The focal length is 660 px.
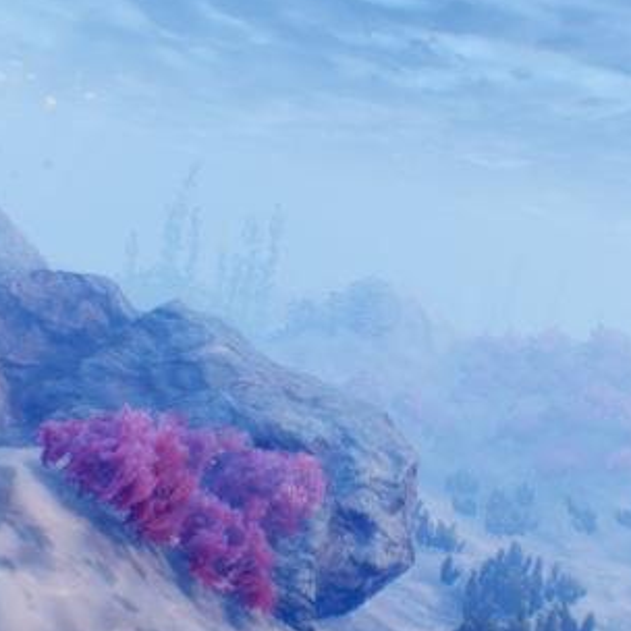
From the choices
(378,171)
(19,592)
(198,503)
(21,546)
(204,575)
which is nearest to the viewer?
(19,592)

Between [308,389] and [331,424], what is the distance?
66.4 inches

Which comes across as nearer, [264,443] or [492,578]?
[264,443]

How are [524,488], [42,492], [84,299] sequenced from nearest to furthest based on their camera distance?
[42,492] → [84,299] → [524,488]

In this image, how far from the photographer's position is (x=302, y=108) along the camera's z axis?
36469 millimetres

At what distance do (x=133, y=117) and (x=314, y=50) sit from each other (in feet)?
97.1

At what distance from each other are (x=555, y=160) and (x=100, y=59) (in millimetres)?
23971

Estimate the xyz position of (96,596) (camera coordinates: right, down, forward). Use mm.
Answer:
(-1270, 1679, 4011)

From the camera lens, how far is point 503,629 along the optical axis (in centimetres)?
818

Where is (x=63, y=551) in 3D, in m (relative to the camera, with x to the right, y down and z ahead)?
(-1.53, 1.48, 4.24)

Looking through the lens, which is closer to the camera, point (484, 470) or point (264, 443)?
point (264, 443)

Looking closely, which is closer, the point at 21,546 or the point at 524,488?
the point at 21,546

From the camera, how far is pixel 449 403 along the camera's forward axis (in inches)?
924

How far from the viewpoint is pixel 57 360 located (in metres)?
10.4

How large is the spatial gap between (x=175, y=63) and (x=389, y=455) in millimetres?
28284

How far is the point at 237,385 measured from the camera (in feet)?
31.2

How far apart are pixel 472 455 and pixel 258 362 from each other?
12812mm

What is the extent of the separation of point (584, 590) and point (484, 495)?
6.84 meters

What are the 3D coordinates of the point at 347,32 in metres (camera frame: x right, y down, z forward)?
(1.24, -9.45, 22.97)

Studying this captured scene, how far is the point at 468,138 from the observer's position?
34.7 m

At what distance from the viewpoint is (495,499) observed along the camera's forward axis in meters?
17.2

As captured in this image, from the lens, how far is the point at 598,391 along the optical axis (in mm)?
21092

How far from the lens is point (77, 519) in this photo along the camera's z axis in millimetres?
4862
